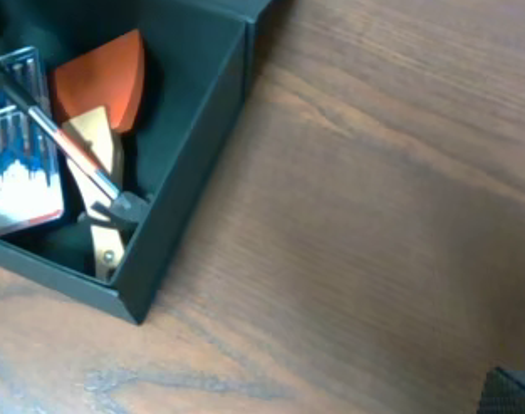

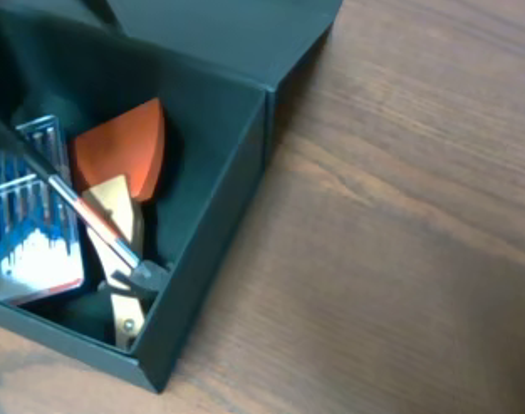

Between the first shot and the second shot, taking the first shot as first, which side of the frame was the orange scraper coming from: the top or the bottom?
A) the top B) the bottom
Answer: A) the top
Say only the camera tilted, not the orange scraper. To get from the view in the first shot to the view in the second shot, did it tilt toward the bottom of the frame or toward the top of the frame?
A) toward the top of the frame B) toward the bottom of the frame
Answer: A) toward the top of the frame
